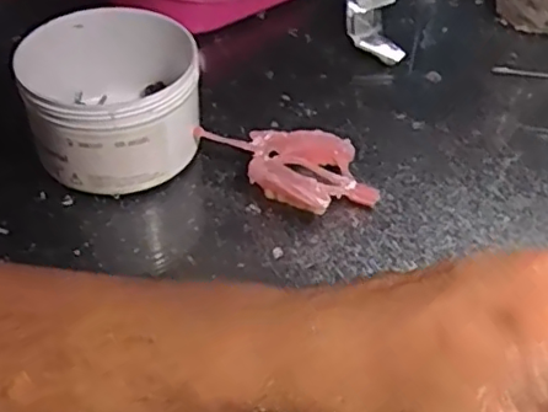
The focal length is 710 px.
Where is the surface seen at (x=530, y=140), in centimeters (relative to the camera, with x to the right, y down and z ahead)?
(15.2, -3.9, 42.1)

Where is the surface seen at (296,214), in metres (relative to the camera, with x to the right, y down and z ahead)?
(0.012, 0.004, 0.364)

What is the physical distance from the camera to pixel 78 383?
222mm

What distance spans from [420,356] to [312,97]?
27.9 cm

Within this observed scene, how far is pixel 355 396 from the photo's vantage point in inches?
7.65

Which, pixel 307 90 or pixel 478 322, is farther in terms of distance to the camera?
pixel 307 90

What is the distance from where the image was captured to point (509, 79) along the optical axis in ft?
1.521

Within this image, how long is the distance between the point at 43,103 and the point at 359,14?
0.244m

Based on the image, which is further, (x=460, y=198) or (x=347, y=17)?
(x=347, y=17)

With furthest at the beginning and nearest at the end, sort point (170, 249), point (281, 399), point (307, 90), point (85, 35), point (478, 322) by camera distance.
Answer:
point (307, 90) > point (85, 35) > point (170, 249) > point (281, 399) > point (478, 322)

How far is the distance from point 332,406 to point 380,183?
205mm

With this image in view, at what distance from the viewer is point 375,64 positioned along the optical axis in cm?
47.2

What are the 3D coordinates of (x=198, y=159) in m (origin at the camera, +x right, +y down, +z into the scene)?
(-0.042, -0.026, 0.396)

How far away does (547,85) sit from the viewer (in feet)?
1.520

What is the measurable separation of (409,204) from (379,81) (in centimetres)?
11.7

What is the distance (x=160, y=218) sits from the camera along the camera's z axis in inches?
14.27

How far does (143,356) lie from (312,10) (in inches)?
13.78

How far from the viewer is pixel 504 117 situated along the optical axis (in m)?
0.437

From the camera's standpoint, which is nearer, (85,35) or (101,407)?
(101,407)

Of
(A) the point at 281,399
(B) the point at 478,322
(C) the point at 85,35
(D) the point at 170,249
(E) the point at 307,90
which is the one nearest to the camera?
(B) the point at 478,322

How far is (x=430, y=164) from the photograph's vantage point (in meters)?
0.401

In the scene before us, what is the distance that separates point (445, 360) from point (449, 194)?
0.214m

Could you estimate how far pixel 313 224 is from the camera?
1.193 ft
